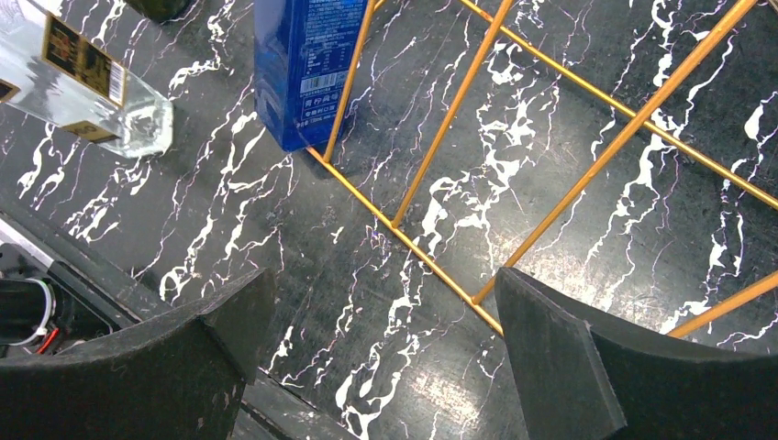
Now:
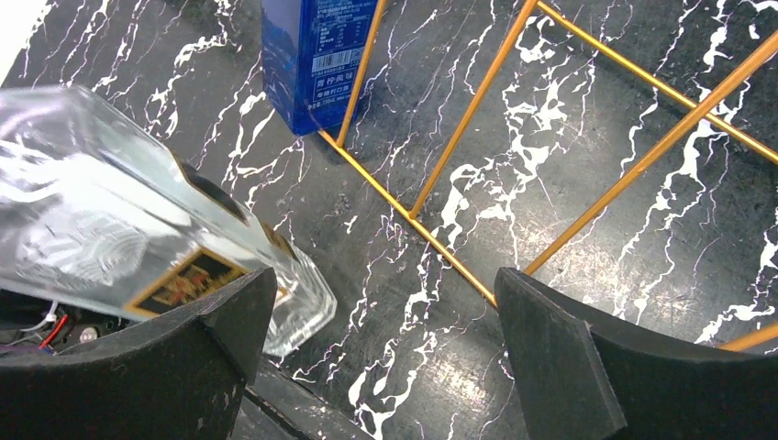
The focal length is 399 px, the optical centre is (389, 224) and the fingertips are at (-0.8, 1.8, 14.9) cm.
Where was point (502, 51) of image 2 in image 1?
[469, 73]
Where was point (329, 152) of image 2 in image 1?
[317, 168]
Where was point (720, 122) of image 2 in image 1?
[669, 137]
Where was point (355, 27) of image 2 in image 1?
[340, 53]
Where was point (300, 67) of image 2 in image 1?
[289, 88]
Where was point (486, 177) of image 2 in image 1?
[463, 189]
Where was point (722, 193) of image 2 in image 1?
[674, 200]
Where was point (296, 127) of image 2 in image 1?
[286, 144]
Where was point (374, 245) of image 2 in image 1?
[360, 254]
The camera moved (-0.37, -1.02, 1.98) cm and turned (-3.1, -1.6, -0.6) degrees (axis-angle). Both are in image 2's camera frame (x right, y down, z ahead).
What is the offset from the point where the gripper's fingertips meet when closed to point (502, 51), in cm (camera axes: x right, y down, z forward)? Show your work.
Match in image 1: (469, 73)
Lens distortion: small
Corrected for the turn = (469, 73) rotated by (3.1, 1.6, 0.6) degrees = (484, 48)
Disparity in x = 484 - 502 = -18 px
Pixels from centre = 484 - 389 = 95 px
Depth = (focal length · move right - pixels from centre · move ahead) / disparity = (399 · (-0.37) - 95 · 1.98) / (-18) = (-147.63 - 188.1) / (-18) = -335.73 / (-18) = 18.7 cm
Right of the camera = (x - centre x) · depth / focal length = (502 - 389) · 18.7 / 399 = 5.3 cm
Down from the camera = (y - centre y) · depth / focal length = (51 - 224) · 18.7 / 399 = -8.1 cm
Offset = (right, down, depth) - fingertips = (5.3, -8.1, 18.7) - (-0.8, 1.8, 14.9) = (6.1, -9.9, 3.8) cm
Between the fingers? no
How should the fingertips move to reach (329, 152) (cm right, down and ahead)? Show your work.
Match in image 1: (317, 168)
Lens distortion: small
Corrected for the turn = (317, 168) rotated by (3.1, 1.6, 0.6) degrees = (329, 145)
Disparity in y = 145 - 152 = -7 px, too small to triangulate
Depth ≈ 34.3 cm
Right of the camera = (x - centre x) · depth / focal length = (329 - 389) · 34.3 / 399 = -5.2 cm
Down from the camera = (y - centre y) · depth / focal length = (152 - 224) · 34.3 / 399 = -6.2 cm
Offset = (right, down, depth) - fingertips = (-5.2, -6.2, 34.3) - (-0.8, 1.8, 14.9) = (-4.4, -8.0, 19.4) cm
Between the fingers? no
